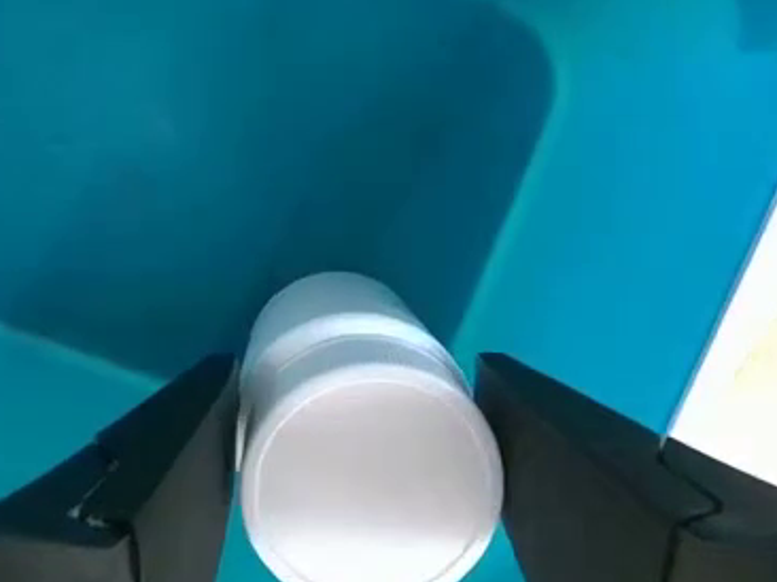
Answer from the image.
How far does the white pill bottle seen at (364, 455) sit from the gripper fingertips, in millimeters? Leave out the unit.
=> 21
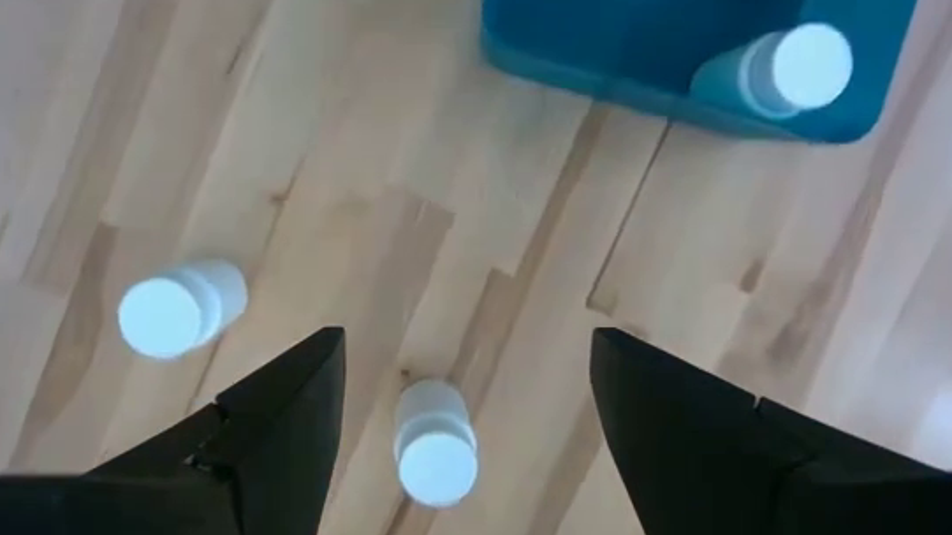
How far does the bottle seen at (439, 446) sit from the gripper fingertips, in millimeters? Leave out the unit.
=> 160
